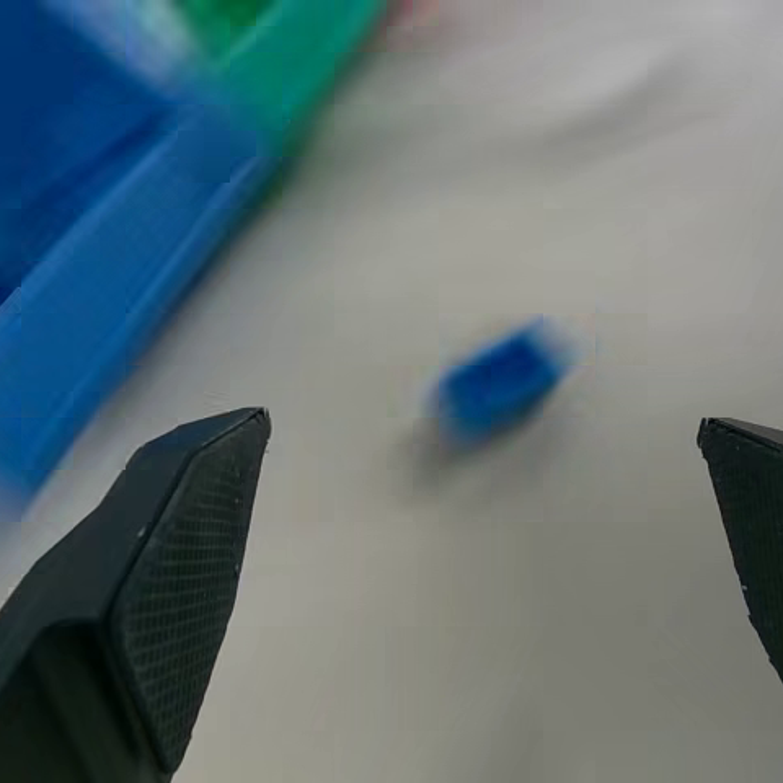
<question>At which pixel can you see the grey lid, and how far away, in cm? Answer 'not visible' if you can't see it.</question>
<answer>not visible</answer>
